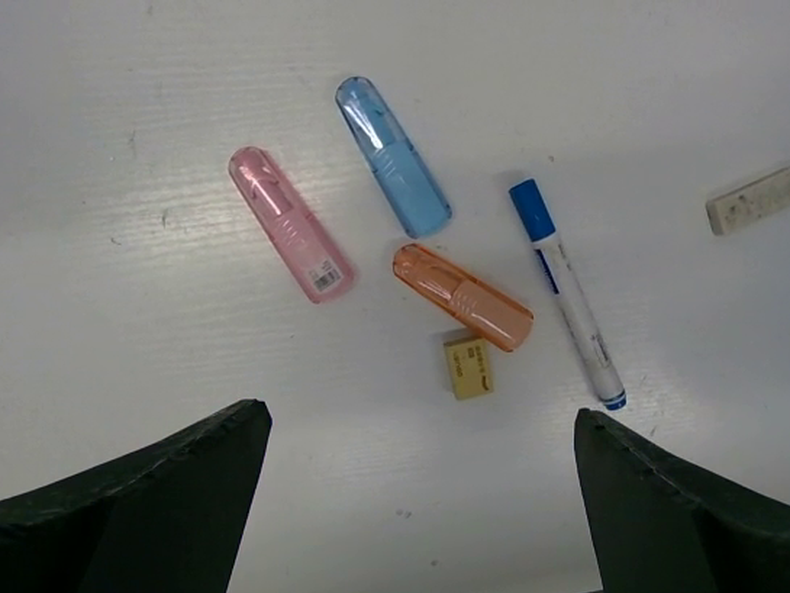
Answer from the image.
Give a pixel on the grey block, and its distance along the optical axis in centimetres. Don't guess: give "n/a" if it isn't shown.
(754, 199), 32.6 centimeters
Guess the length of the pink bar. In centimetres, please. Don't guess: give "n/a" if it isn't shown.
8.5 centimeters
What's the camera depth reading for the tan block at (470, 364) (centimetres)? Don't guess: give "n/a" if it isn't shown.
31.9 centimeters
